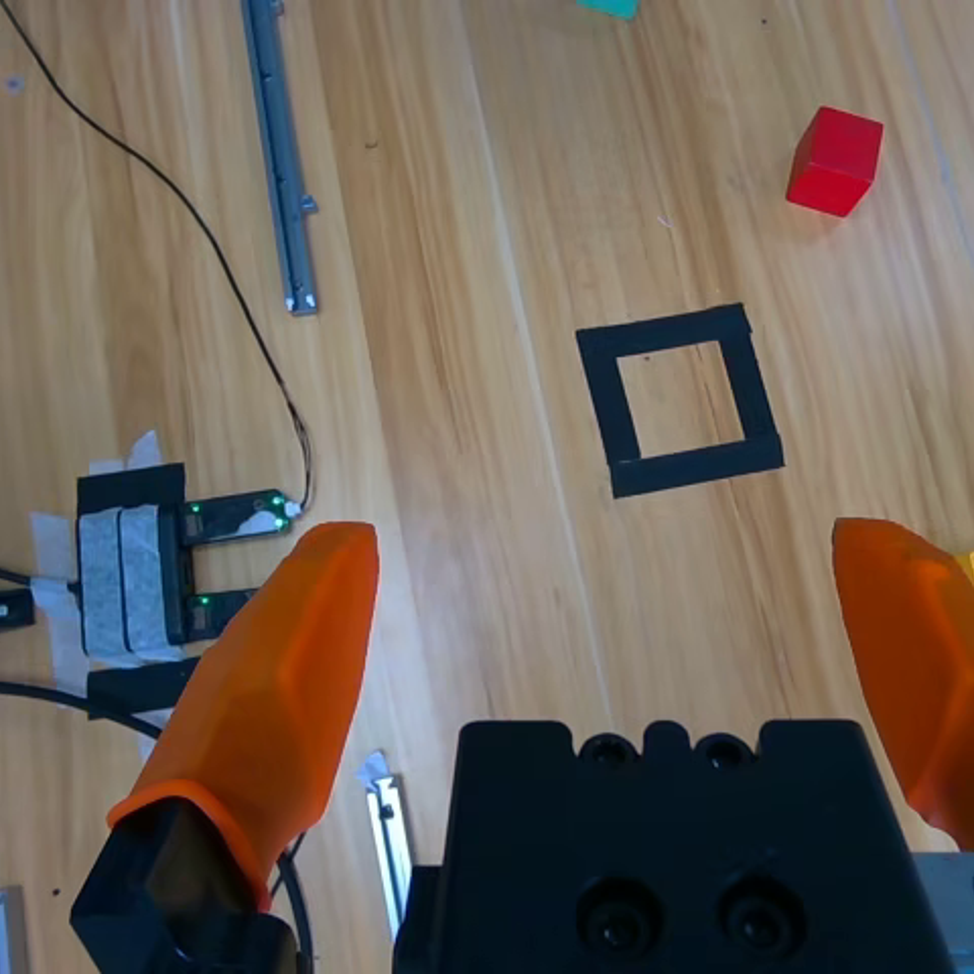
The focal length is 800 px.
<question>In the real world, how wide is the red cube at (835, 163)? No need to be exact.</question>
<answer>Just about 5 centimeters.</answer>
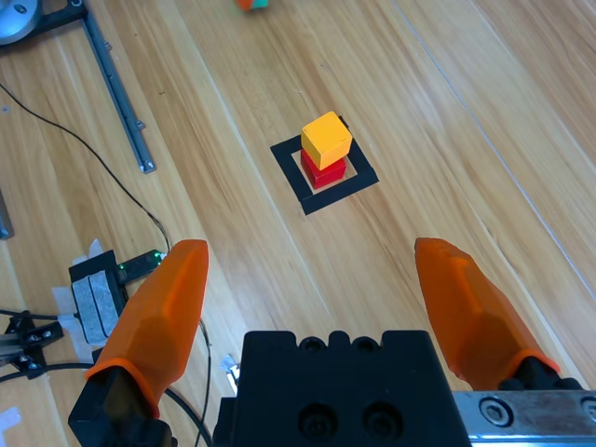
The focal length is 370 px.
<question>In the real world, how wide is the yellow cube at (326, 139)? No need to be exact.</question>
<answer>Just about 5 centimeters.</answer>
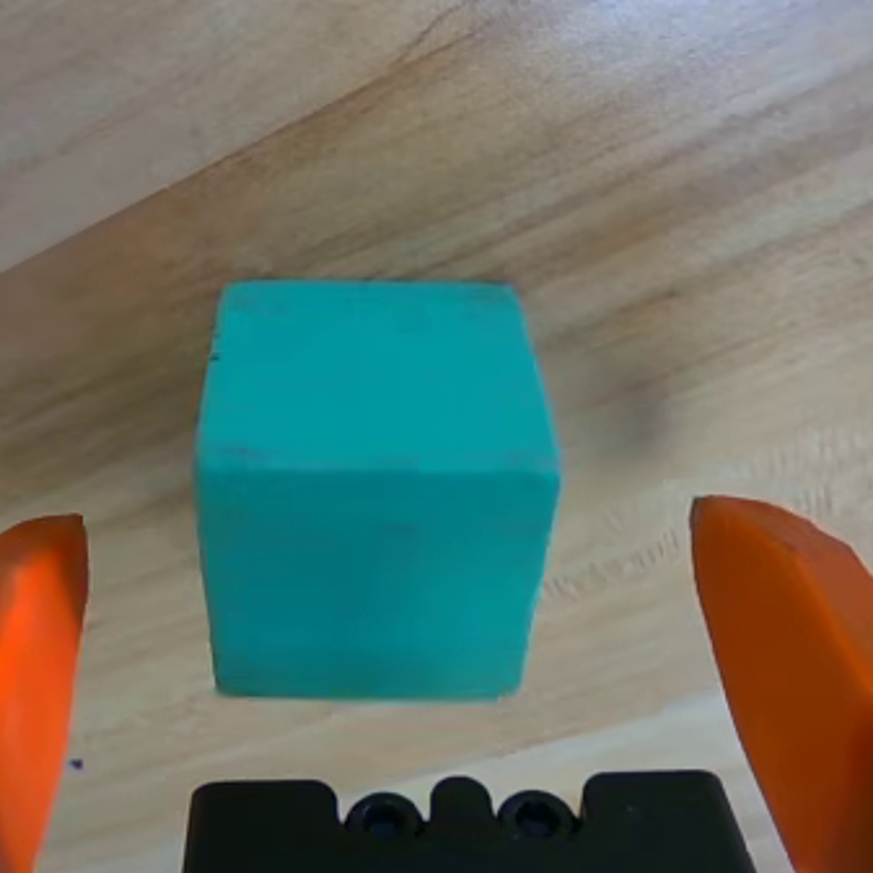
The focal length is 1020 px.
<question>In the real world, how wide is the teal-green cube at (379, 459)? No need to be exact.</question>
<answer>Just about 4 centimeters.</answer>
